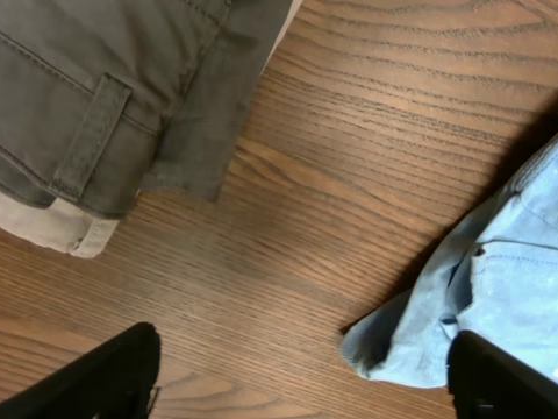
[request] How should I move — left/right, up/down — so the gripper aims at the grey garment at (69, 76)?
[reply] left: 8.2 cm; up: 5.7 cm
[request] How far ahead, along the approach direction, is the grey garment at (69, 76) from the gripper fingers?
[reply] 6.7 cm
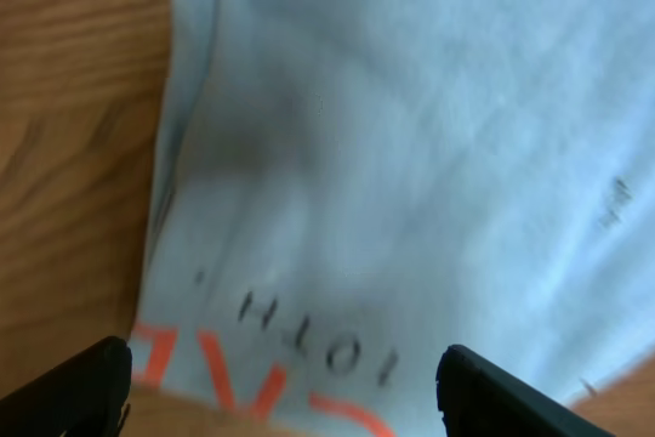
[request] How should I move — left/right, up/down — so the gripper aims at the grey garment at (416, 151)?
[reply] right: 4.8 cm; up: 3.1 cm
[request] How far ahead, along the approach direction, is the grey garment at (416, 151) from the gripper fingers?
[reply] 7.0 cm
